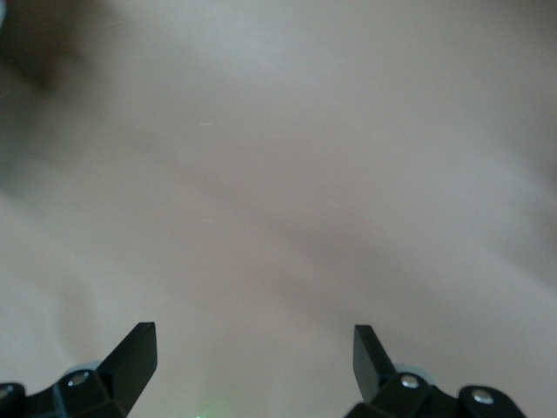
Question: Find the distance between pixel (322, 360) and pixel (461, 136). In centimeters, please. Return JSON.
Answer: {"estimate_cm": 41.7}

Question: How far does pixel (75, 385) lie from the point of view of this shot? In centimeters, please. Return JSON.
Answer: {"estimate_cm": 10.8}

Question: Tell me the distance from the viewpoint to pixel (322, 360). In centimeters, please. Return JSON.
Answer: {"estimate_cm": 57.6}

Question: Based on this photo, what's the distance between pixel (75, 385) and pixel (30, 331)? In centimeters, please. Return JSON.
Answer: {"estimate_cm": 67.9}

Question: Which is closer to the camera if you compare pixel (30, 331) and pixel (433, 60)? Return JSON.
Answer: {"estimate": "pixel (433, 60)"}

Question: How far is pixel (239, 382) from me, looking through this camera? In centimeters, please. Return JSON.
Answer: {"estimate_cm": 60.6}

Question: Tell me the distance from the viewpoint to pixel (461, 136). In centimeters, please. Return JSON.
Answer: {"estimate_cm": 46.3}

Question: Guess how far pixel (348, 316) is from the lens. In centimeters, please. Return JSON.
Answer: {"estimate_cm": 55.0}

